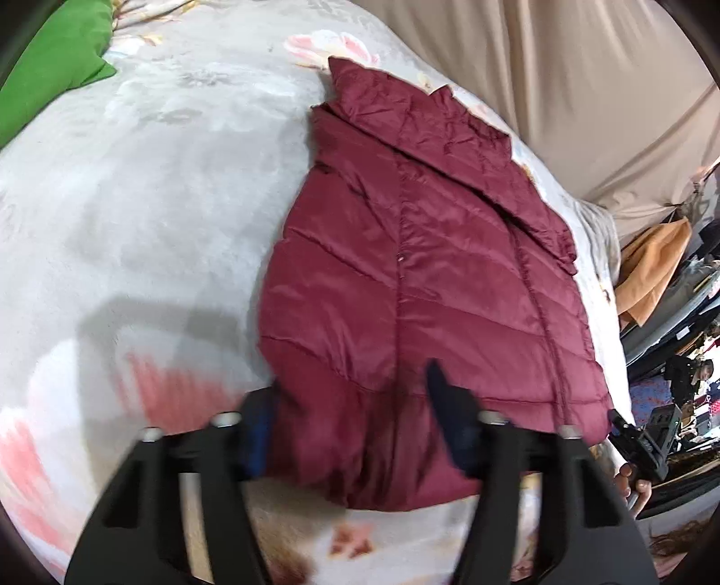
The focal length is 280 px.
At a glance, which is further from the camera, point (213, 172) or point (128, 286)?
point (213, 172)

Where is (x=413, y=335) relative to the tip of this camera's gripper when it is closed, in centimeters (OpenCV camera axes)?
(3.1, -1.1, 2.2)

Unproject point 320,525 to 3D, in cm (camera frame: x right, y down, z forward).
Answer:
(-1.8, 11.1, 9.9)

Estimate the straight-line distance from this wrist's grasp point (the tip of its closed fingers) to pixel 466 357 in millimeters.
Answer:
75

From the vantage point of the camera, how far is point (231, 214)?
0.472ft

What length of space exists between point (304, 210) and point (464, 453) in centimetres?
14.7

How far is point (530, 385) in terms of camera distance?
0.592 ft

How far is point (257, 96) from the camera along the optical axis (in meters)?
0.21

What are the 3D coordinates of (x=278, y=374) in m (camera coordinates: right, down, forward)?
(-0.033, 0.034, 0.110)

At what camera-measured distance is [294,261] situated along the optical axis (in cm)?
14.0

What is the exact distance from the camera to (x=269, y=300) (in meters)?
0.13

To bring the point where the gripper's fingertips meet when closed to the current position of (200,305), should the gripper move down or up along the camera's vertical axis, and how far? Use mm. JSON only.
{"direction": "up", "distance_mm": 29}

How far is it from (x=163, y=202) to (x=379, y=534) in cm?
21.8

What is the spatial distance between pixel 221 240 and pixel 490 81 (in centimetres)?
72.5

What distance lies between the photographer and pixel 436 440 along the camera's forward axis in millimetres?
123

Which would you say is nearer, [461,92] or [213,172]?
[213,172]

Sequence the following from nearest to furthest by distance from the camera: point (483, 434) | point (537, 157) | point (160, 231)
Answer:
point (483, 434)
point (160, 231)
point (537, 157)

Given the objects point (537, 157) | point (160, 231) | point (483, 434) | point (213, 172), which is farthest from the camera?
point (537, 157)

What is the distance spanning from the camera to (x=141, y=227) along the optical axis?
4.40 inches

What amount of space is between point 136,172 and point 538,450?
0.770 ft

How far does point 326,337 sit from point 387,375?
0.04 metres

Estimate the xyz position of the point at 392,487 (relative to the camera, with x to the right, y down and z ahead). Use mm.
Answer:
(15, 88, 104)

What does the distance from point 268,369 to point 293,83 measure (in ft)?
1.04

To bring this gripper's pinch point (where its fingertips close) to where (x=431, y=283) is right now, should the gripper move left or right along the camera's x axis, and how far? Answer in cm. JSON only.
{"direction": "right", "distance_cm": 4.7}

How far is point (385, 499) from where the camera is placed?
4.02 inches

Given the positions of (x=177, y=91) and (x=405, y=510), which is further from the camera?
(x=177, y=91)

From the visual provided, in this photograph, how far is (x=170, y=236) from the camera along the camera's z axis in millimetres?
120
